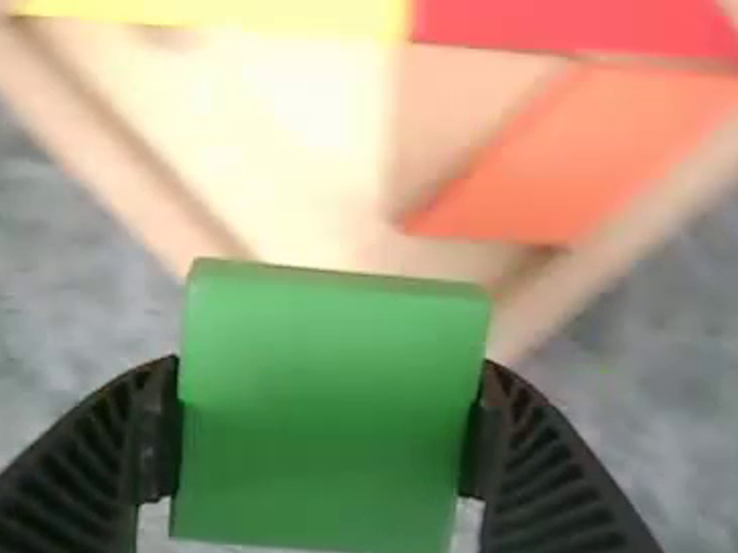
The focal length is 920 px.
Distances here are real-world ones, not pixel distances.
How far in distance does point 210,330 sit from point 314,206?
0.078 m

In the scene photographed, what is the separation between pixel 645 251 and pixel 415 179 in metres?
0.055

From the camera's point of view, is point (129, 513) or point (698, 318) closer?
point (129, 513)

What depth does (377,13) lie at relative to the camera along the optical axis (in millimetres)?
177

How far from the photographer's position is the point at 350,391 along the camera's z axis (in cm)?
11.9

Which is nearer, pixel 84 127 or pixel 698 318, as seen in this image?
pixel 84 127

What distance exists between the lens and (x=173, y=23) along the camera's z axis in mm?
173

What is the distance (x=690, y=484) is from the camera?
0.225 metres

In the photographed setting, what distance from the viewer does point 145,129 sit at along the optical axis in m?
0.180

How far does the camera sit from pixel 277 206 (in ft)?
0.622

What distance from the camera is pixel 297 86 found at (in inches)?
7.13

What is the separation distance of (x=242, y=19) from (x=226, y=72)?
0.011 meters

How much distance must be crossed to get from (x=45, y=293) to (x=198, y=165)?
4.2 cm

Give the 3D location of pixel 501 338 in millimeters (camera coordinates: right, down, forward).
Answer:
(27, 13, 197)

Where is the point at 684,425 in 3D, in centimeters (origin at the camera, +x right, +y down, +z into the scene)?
(7.2, 3.4, 22.1)

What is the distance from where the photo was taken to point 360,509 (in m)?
0.122

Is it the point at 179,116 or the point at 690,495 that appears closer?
the point at 179,116

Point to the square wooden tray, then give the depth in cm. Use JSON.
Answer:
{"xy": [25, 84], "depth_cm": 17.1}
